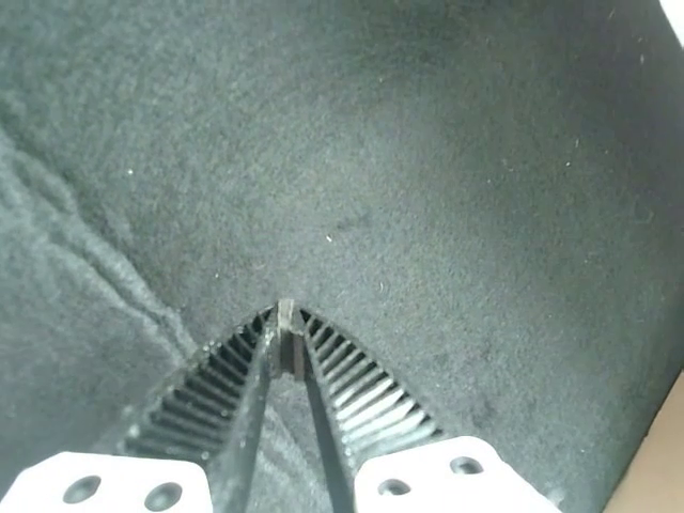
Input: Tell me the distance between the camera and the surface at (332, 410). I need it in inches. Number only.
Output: 3.6
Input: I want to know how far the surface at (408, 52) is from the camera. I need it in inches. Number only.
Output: 6.7
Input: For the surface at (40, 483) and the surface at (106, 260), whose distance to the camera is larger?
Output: surface at (106, 260)
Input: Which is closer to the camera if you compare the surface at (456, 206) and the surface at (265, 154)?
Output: surface at (265, 154)
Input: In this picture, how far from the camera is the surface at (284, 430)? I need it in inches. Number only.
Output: 5.6
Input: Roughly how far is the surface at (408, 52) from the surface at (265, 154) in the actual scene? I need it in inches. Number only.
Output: 2.6
